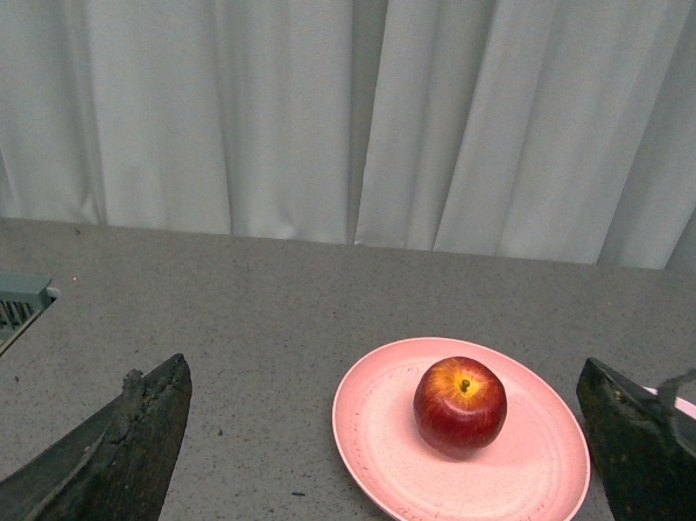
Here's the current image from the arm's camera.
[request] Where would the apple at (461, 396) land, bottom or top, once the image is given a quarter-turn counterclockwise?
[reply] top
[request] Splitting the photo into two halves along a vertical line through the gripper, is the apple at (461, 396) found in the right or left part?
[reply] right
